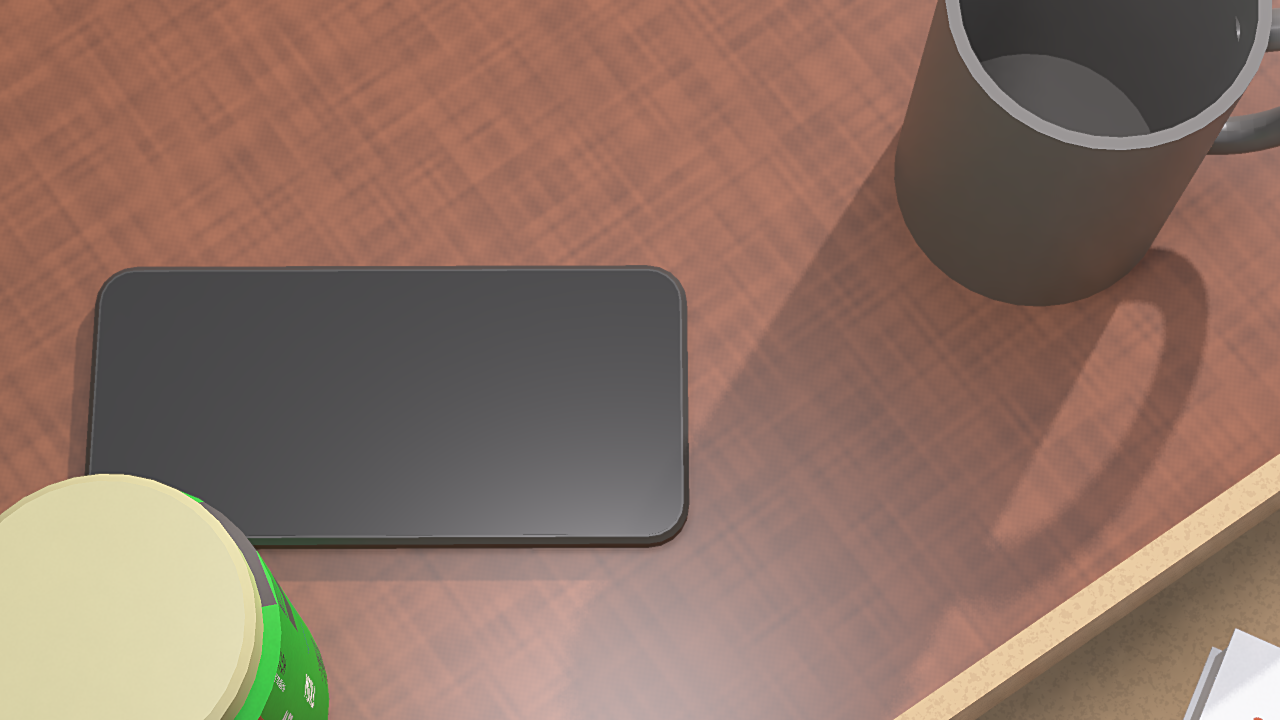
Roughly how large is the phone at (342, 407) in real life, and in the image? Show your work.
True span ~ 15.3 cm
Edge pixels: (89, 408), (687, 406)
Span in the image = sqrt((687 - 89)**2 + (408 - 406)**2) = 598 px
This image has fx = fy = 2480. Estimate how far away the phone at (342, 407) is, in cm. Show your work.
Distance from the camera = focal length * true span / span in the image = 2480 * 15.3 / 598 = 63.5 cm
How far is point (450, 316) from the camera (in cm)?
64.1
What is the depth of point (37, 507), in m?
0.516
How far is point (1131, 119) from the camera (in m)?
0.663
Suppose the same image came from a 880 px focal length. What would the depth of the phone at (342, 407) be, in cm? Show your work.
Distance from the camera = focal length * true span / span in the image = 880 * 15.3 / 598 = 22.5 cm
